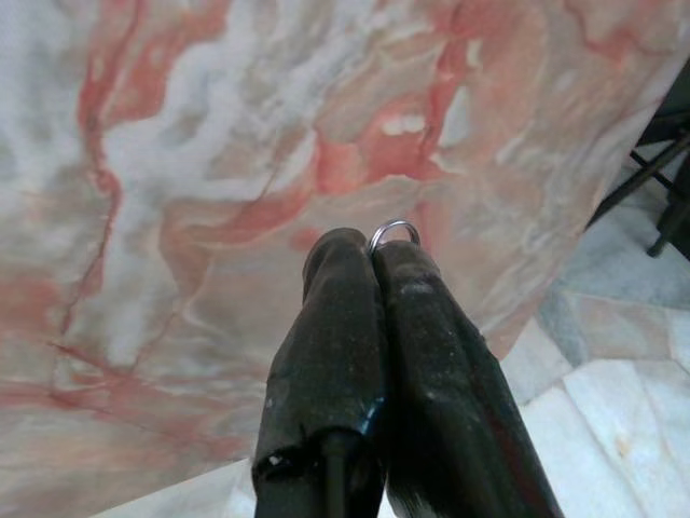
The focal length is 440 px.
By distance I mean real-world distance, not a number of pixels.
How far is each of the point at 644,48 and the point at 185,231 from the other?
27.2 cm

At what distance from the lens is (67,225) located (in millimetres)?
196

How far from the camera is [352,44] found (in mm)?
181

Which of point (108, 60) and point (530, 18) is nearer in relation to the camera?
point (108, 60)

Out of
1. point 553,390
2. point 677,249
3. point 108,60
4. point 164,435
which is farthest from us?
point 677,249

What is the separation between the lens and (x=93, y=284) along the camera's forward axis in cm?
22.8

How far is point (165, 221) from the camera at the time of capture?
0.701 ft

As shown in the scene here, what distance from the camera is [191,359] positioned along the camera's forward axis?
1.026 ft

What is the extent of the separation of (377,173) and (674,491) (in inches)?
34.07

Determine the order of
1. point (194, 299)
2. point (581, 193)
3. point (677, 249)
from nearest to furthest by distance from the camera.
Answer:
1. point (194, 299)
2. point (581, 193)
3. point (677, 249)

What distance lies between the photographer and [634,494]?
73.4cm

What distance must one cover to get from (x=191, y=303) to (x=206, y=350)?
0.058 meters

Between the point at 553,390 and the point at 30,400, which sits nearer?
the point at 30,400

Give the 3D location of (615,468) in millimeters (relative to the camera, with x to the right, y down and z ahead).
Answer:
(477, 379, 753)

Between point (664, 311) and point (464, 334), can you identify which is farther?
point (664, 311)

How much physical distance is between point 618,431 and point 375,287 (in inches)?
36.50

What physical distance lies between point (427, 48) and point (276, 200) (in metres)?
0.102

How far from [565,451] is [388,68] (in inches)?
31.97

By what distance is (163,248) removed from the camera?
226 millimetres

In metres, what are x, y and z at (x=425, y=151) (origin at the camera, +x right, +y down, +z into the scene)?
(0.046, -0.055, 0.241)

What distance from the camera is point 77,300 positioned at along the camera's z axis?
0.762 feet

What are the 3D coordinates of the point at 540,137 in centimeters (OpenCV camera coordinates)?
(12.3, -7.0, 26.8)

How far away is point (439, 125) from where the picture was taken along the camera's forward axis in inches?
9.07
